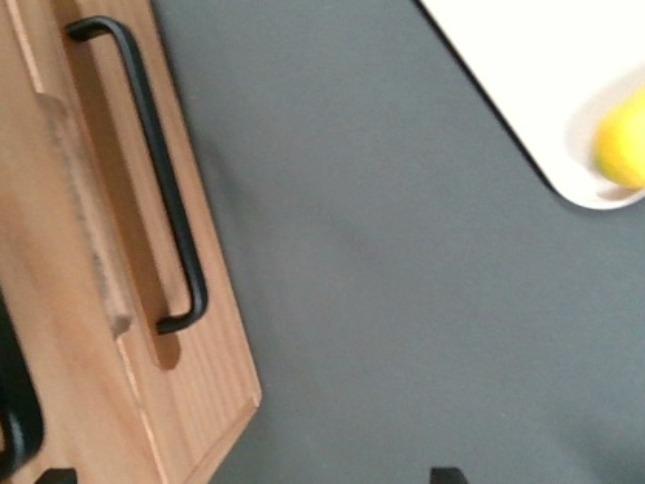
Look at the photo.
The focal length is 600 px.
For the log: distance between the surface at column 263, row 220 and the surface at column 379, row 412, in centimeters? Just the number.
17.0
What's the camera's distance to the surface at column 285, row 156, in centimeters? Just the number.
43.3
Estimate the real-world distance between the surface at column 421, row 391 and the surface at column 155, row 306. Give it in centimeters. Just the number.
21.7
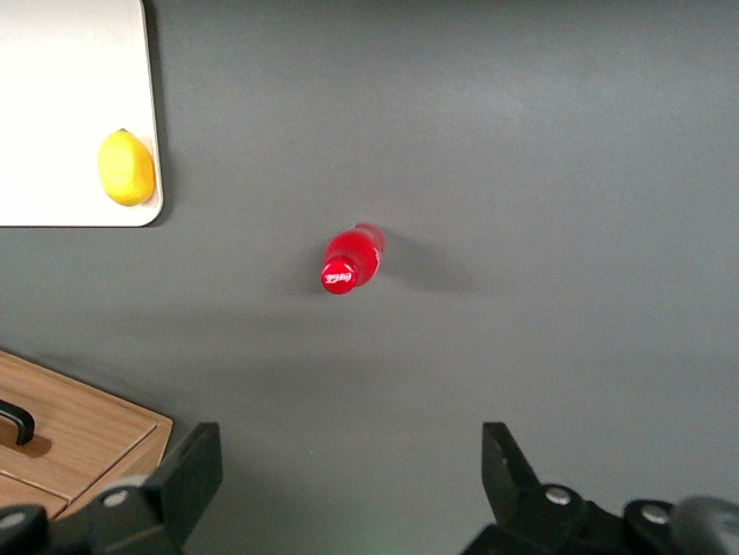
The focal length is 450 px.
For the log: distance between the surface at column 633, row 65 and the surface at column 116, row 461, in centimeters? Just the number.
71.2
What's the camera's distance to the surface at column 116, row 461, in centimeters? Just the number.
49.1
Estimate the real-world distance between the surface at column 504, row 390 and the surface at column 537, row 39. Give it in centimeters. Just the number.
40.6
